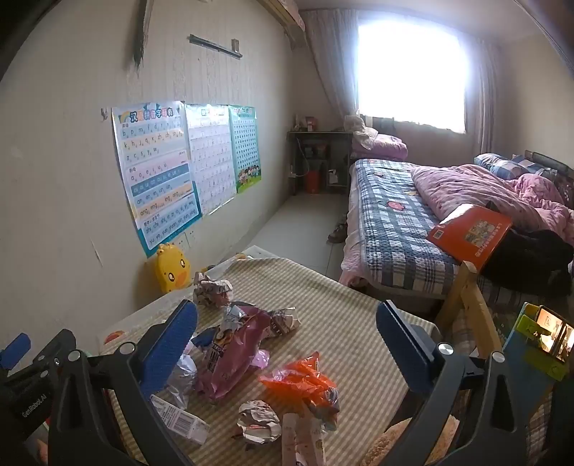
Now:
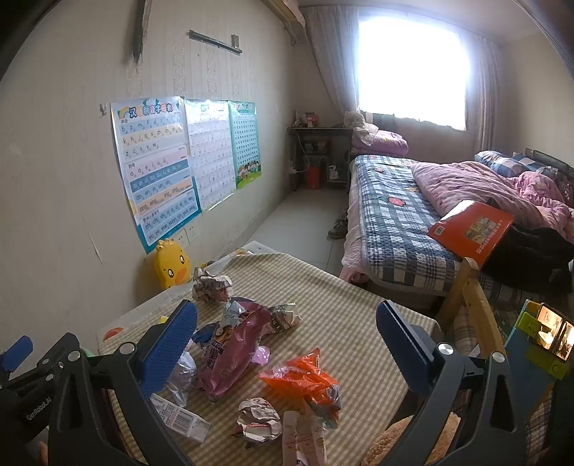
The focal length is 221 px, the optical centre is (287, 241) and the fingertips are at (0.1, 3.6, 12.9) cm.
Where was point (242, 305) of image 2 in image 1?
[242, 310]
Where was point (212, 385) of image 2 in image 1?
[213, 388]
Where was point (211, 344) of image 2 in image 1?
[212, 347]
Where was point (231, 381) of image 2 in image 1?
[231, 385]
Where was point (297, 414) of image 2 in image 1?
[297, 416]
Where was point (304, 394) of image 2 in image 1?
[303, 397]
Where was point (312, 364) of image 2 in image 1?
[311, 367]
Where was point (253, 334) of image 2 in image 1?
[253, 338]
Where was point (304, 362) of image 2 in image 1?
[303, 366]
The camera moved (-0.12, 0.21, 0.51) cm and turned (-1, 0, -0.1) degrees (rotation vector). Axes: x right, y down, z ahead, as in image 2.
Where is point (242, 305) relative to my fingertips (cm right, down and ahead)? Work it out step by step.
Match in image 1: (242, 310)
Lens distortion: small
Without the rotation = (242, 310) rotated by (1, 0, 0.1) degrees = (242, 306)
Parallax in y = 306 - 305 = 1 px, too small to triangulate
Depth ≈ 33.5 cm
Right of the camera ≈ -7.2 cm
Down from the camera ≈ 10.3 cm
From the fingertips = (right, down, depth) - fingertips = (-7.2, 10.3, 33.5) - (0.1, 3.6, 12.9) = (-7.3, 6.7, 20.6) cm
Between the fingers? no
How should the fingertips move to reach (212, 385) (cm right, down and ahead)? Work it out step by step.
Match in image 1: (213, 388)
Lens distortion: too large to triangulate
Depth ≈ 24.2 cm
Right of the camera ≈ -10.2 cm
Down from the camera ≈ 19.7 cm
From the fingertips = (right, down, depth) - fingertips = (-10.2, 19.7, 24.2) - (0.1, 3.6, 12.9) = (-10.3, 16.1, 11.3) cm
Between the fingers? no
